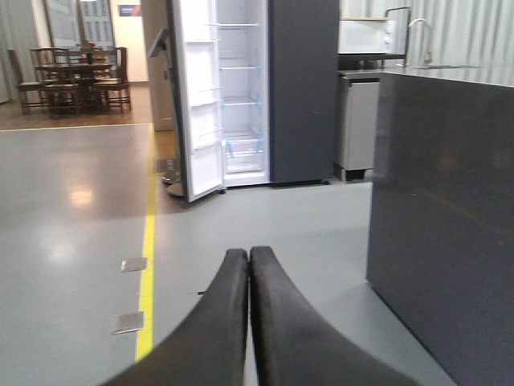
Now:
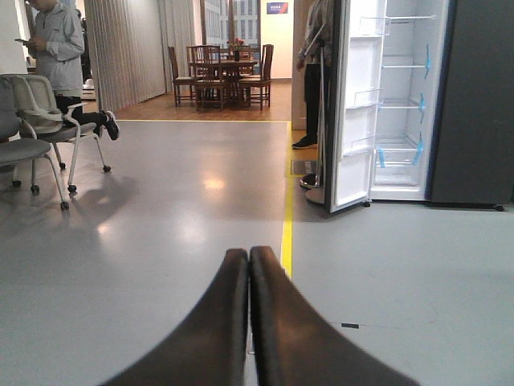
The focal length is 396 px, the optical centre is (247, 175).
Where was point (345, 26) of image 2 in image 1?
[179, 31]
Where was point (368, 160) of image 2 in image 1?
[217, 151]
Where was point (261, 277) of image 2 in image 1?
on the gripper
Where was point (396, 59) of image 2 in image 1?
[234, 61]
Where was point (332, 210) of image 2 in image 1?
[190, 200]
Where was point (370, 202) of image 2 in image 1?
[225, 189]
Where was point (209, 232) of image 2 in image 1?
[69, 237]
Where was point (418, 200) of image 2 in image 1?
[265, 183]
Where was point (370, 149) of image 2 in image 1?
[218, 142]
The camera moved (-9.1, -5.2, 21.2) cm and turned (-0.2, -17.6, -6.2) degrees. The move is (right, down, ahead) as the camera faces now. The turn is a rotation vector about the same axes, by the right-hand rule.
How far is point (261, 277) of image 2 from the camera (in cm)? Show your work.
Match in image 1: it moves with the camera, so can't triangulate
Depth ≈ 9.5 cm
